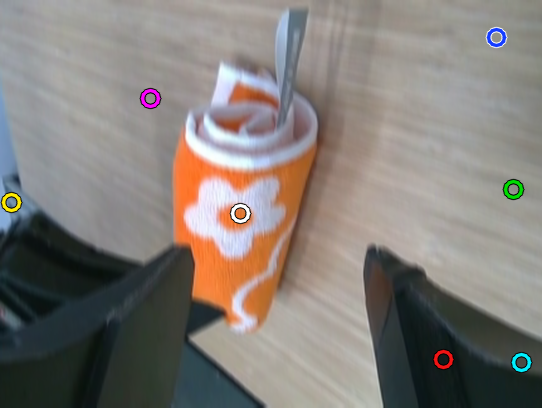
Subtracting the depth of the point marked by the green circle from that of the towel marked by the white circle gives 5.0 centimeters.
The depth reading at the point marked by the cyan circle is 6.3 centimeters.
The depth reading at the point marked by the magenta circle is 35.9 centimeters.
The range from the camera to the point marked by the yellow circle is 71.8 centimeters.
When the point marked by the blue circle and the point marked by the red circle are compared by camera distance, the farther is the point marked by the blue circle.
